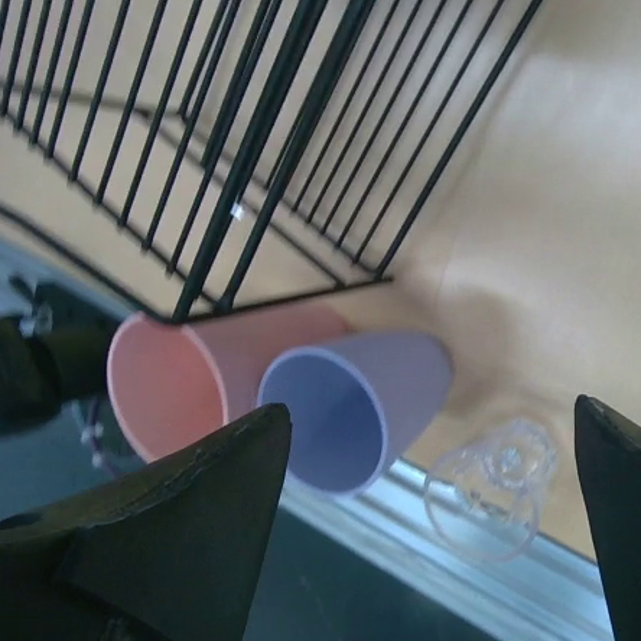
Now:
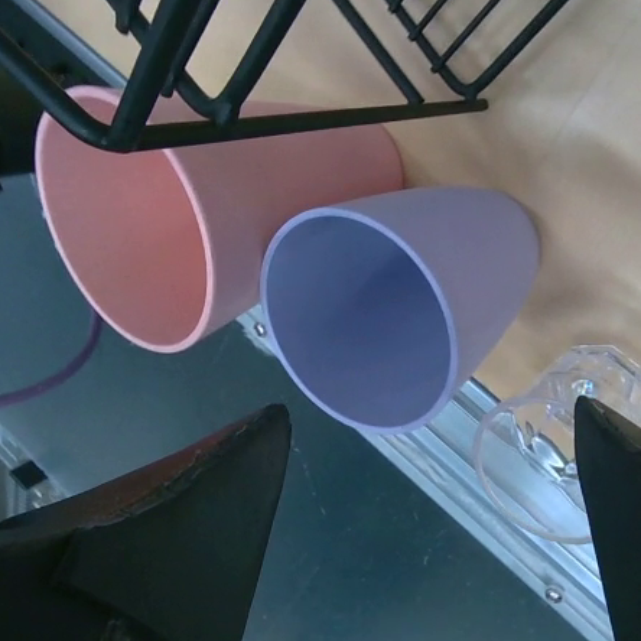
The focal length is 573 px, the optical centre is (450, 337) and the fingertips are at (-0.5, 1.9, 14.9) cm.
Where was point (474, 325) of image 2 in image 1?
[402, 415]
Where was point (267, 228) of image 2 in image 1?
[260, 371]
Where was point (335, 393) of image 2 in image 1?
[311, 476]
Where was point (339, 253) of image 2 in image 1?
[307, 381]
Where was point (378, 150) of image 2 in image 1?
[326, 317]
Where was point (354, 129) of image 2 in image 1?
[307, 305]
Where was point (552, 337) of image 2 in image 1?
[475, 423]
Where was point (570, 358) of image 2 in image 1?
[490, 433]
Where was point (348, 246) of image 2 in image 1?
[312, 375]
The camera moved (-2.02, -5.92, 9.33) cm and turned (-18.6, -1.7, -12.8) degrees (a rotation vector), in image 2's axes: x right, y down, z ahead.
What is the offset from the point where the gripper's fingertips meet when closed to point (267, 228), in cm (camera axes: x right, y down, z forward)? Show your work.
Same point in image 1: (260, 371)
Lens distortion: small
Corrected for the turn = (260, 371) rotated by (18.6, 1.7, 12.8) degrees = (289, 140)
Shift in y = 140 - 228 = -88 px
Pixels from centre = 140 - 337 = -197 px
Depth = (focal length · move down - pixels from centre · move ahead) / shift = (573 · (-5.92) - (-197) · 9.33) / (-88) = (-3392.16 - (-1838.01)) / (-88) = -1554.15 / (-88) = 17.7 cm
Right of the camera = (x - centre x) · depth / focal length = (267 - 450) · 17.7 / 573 = -5.7 cm
Down from the camera = (y - centre y) · depth / focal length = (228 - 337) · 17.7 / 573 = -3.4 cm
From the fingertips = (right, down, depth) - fingertips = (-5.7, -3.4, 17.7) - (-0.5, 1.9, 14.9) = (-5.2, -5.3, 2.8) cm
Is that point where the fingertips would close? no
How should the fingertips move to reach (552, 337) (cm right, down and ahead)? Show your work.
Same point in image 1: (475, 423)
Lens distortion: small
Corrected for the turn = (475, 423) rotated by (18.6, 1.7, 12.8) degrees = (493, 242)
Shift in y = 242 - 337 = -95 px
Pixels from centre = 242 - 337 = -95 px
Depth = (focal length · move down - pixels from centre · move ahead) / shift = (573 · (-5.92) - (-95) · 9.33) / (-95) = (-3392.16 - (-886.35)) / (-95) = -2505.81 / (-95) = 26.4 cm
Right of the camera = (x - centre x) · depth / focal length = (552 - 450) · 26.4 / 573 = 4.7 cm
Down from the camera = (y - centre y) · depth / focal length = (337 - 337) · 26.4 / 573 = 0.0 cm
From the fingertips = (right, down, depth) - fingertips = (4.7, 0.0, 26.4) - (-0.5, 1.9, 14.9) = (5.2, -1.9, 11.5) cm
Is that point where the fingertips would close? no
